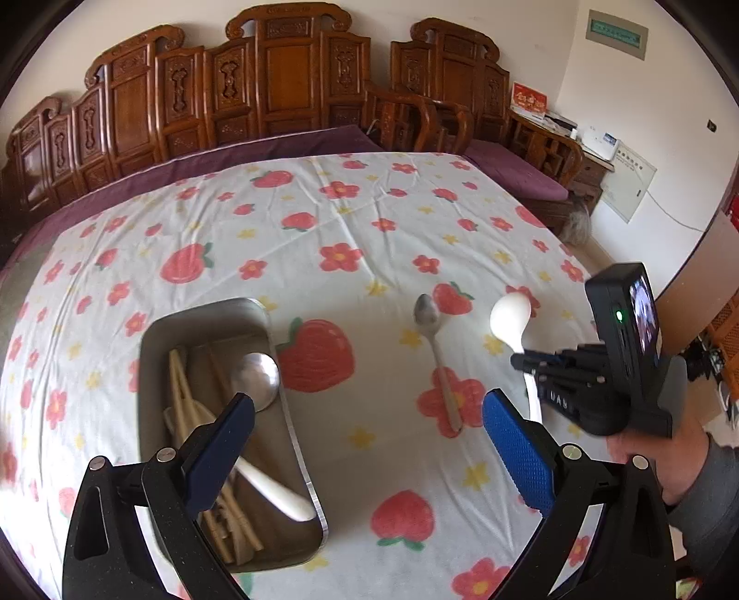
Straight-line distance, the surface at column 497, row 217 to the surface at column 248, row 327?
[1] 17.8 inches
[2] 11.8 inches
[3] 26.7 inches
[1] 17.8 inches
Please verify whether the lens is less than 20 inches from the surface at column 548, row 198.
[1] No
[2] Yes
[1] No
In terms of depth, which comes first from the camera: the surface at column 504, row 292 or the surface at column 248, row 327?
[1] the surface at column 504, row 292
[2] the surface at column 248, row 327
[2] the surface at column 248, row 327
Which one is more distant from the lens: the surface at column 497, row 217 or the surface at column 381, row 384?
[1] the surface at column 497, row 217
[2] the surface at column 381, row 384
[1] the surface at column 497, row 217
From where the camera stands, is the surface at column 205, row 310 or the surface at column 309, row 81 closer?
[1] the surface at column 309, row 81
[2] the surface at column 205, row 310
[2] the surface at column 205, row 310
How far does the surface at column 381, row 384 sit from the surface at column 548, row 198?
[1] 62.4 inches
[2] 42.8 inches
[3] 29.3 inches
[2] 42.8 inches
